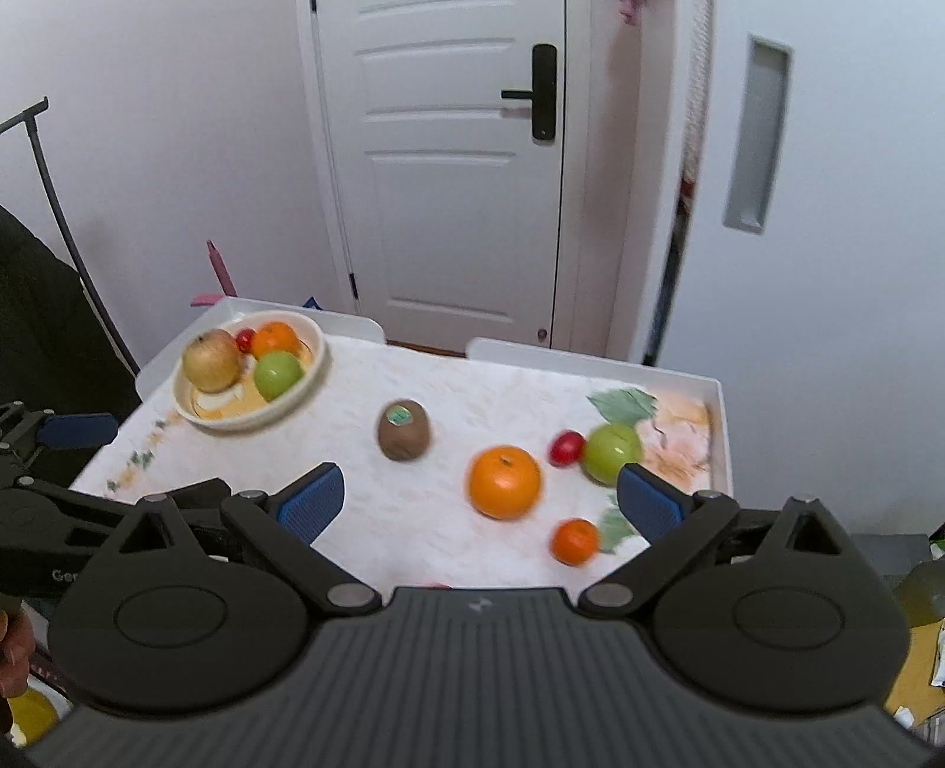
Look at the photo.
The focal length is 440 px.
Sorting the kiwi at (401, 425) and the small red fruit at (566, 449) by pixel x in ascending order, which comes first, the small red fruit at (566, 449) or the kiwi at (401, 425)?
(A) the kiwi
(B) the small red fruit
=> (A) the kiwi
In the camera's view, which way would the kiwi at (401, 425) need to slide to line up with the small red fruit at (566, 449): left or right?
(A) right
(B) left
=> (A) right
